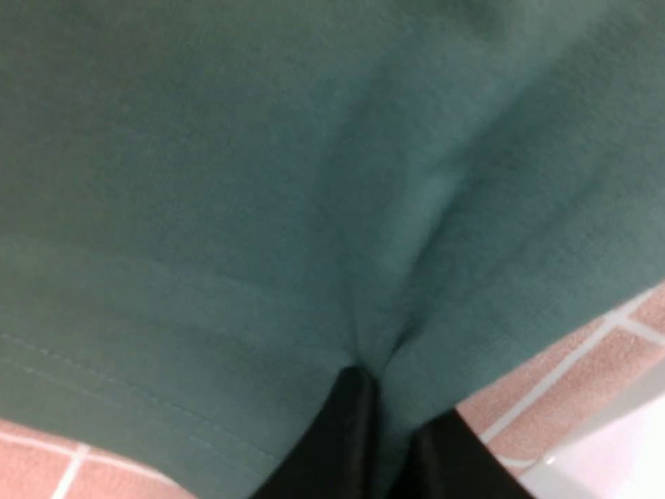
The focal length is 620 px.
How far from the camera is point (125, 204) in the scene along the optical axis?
3.94 inches

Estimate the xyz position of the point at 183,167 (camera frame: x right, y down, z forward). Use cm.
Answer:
(-2.2, -1.2, 9.6)

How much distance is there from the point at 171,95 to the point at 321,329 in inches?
1.82

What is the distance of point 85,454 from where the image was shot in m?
0.134

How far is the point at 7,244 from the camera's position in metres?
0.106

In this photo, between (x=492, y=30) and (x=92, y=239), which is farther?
(x=92, y=239)

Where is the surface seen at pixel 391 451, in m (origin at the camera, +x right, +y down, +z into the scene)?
(0.009, 0.032, 0.098)

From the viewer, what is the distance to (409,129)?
0.296 feet

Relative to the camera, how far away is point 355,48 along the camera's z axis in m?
0.086

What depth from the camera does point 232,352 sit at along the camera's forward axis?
0.381 ft

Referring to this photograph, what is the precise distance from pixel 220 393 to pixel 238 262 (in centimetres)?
2.9

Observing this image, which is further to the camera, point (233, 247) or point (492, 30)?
point (233, 247)

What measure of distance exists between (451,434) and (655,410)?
0.353 ft

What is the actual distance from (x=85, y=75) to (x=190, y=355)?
0.053 metres

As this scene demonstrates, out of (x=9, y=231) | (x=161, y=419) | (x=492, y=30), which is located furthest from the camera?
(x=161, y=419)

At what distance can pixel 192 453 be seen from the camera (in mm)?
131

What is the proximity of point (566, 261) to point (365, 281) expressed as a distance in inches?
1.26

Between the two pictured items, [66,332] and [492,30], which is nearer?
[492,30]

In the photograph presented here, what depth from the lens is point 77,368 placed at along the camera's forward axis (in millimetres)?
119

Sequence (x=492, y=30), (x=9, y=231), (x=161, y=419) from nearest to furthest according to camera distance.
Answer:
(x=492, y=30)
(x=9, y=231)
(x=161, y=419)

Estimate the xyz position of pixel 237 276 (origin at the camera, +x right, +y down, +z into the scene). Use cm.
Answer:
(-1.6, 0.5, 10.9)

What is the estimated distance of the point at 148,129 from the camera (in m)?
0.092

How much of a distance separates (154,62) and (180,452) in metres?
0.081
